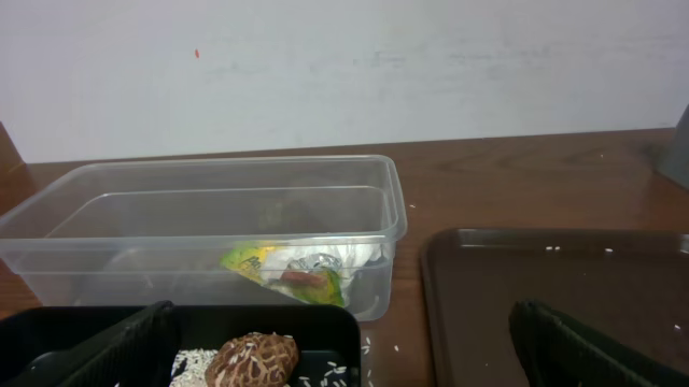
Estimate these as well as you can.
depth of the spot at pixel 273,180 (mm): 354
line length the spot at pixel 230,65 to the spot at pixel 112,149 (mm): 267
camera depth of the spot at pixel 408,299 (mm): 312
